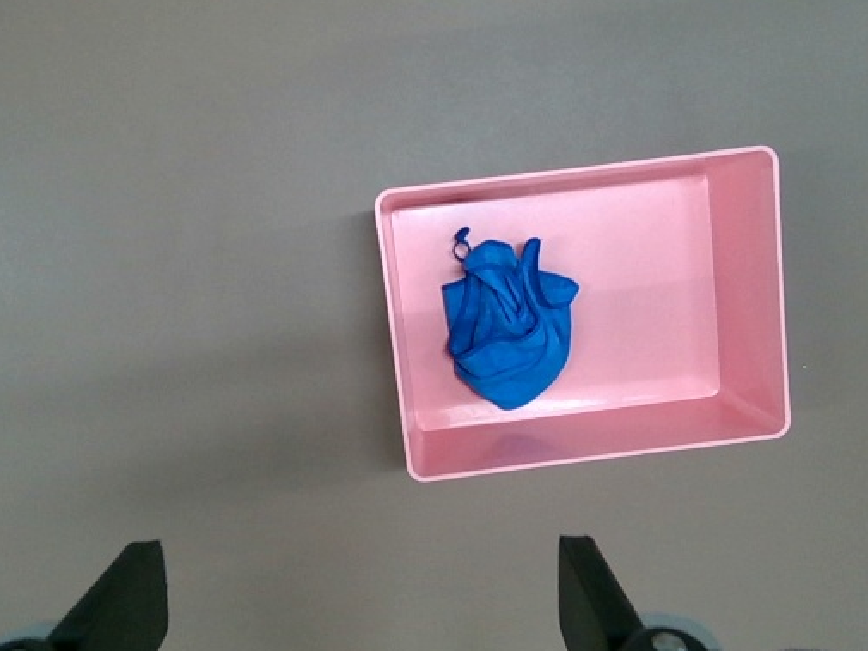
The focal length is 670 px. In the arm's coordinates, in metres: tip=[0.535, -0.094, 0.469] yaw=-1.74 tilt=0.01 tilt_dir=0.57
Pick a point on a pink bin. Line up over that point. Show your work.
Pink bin: at (592, 452)
Spot straight below the gripper: (393, 330)
Error right in the image: about 0.169 m
Error up in the image: about -0.108 m
Image right, in the arm's axes = (cos(yaw), sin(yaw)) = (cos(-1.74), sin(-1.74)) = (-0.168, -0.986)
Image up, in the arm's axes = (-sin(yaw), cos(yaw)) = (0.986, -0.168)
Move = error right * image right + error up * image up = 0.169 * (-0.168, -0.986) + (-0.108) * (0.986, -0.168) = (-0.135, -0.148) m
Target = tip + move = (0.535, -0.094) + (-0.135, -0.148) = (0.400, -0.242) m
Length of the move = sqrt((-0.135)^2 + (-0.148)^2) = 0.200 m
Lined up before moving (within 0.02 m)? 0.200 >= 0.02, so no
